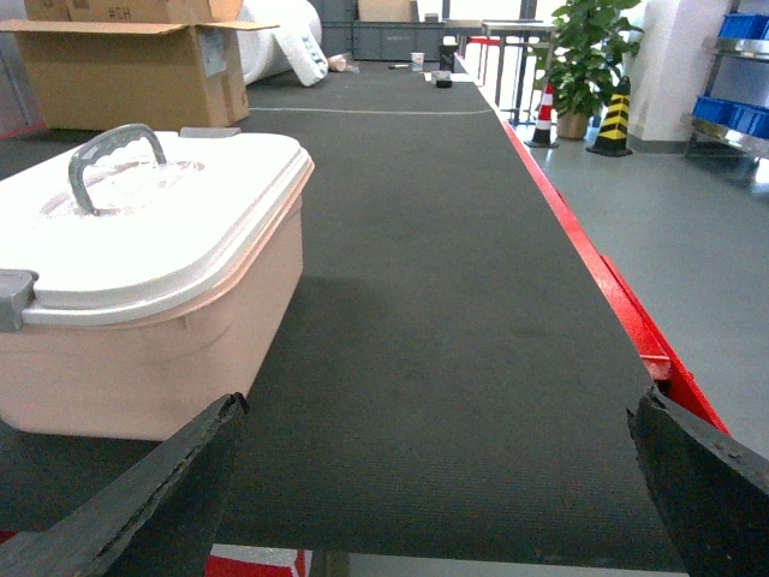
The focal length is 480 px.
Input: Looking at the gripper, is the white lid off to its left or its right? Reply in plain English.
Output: Left, I think.
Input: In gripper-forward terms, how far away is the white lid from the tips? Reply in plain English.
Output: The white lid is 20.6 cm ahead.
